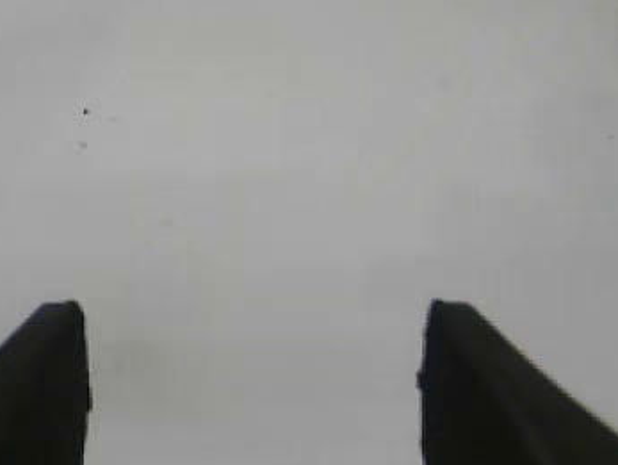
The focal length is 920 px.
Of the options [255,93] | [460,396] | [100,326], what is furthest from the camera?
[255,93]

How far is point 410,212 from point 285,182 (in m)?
0.056

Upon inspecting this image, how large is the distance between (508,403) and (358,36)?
37.3cm

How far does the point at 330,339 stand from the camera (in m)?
0.367

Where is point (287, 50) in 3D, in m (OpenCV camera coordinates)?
(-0.010, -0.089, 0.445)

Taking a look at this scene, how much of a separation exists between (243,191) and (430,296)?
0.302ft

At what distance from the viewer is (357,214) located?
0.397 meters

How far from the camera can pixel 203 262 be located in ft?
1.257

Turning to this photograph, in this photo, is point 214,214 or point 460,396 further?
point 214,214

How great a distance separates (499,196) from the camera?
40.4 cm

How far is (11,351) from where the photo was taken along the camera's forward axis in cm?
10.3

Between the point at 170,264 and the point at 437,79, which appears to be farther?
the point at 437,79

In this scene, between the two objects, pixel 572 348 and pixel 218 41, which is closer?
pixel 572 348

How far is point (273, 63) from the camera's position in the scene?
441 millimetres

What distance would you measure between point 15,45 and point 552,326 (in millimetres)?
281

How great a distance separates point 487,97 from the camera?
0.432 metres

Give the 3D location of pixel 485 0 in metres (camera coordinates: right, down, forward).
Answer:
(0.089, -0.117, 0.465)

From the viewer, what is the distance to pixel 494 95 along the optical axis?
43.3 cm

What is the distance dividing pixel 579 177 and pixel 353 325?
124 mm

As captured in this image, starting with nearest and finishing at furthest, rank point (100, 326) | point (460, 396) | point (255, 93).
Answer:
point (460, 396)
point (100, 326)
point (255, 93)

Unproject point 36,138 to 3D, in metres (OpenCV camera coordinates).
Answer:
(-0.125, -0.043, 0.413)

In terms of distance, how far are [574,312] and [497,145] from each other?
0.279 ft

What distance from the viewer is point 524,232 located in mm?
394
